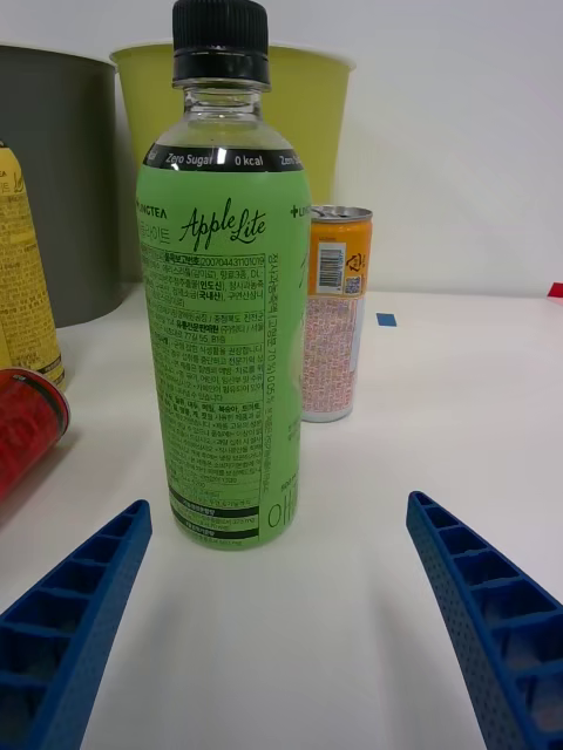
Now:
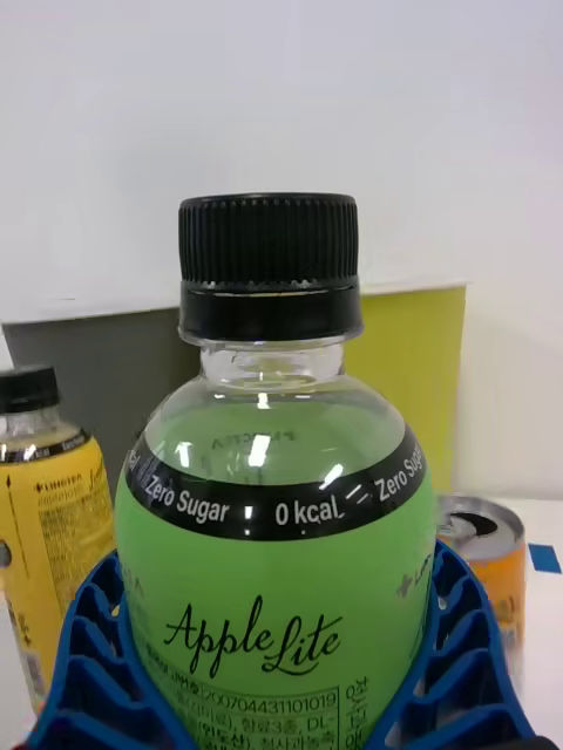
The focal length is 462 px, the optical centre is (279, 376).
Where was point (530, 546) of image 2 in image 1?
[378, 314]
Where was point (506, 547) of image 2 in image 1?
[359, 218]
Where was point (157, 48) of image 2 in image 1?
out of view
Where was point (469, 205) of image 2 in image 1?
[360, 3]
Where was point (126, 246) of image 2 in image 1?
out of view
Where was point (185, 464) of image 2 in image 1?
moved
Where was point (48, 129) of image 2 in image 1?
out of view
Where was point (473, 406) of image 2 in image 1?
hidden
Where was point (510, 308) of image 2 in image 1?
[384, 117]
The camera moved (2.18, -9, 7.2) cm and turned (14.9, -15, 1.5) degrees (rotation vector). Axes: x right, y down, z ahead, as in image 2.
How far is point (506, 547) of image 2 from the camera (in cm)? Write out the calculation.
Match in image 1: (359, 218)
Lens distortion: small
Corrected for the turn = (359, 218) rotated by (-14.9, 15, -1.5) degrees = (482, 333)
Disparity in y = 333 − 547 = -214 px
Pixels from centre = 333 − 376 = -43 px
Depth = (focal length × move down − pixels from centre × move ahead) / disparity = (462 × (-9) − (-43) × 7.2) / (-214) = (-4158 − (-309.6)) / (-214) = -3848.4 / (-214) = 18.0 cm
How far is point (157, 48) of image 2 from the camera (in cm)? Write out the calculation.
Match in image 1: out of view, so can't triangulate
Estimated depth ≈ 45.6 cm
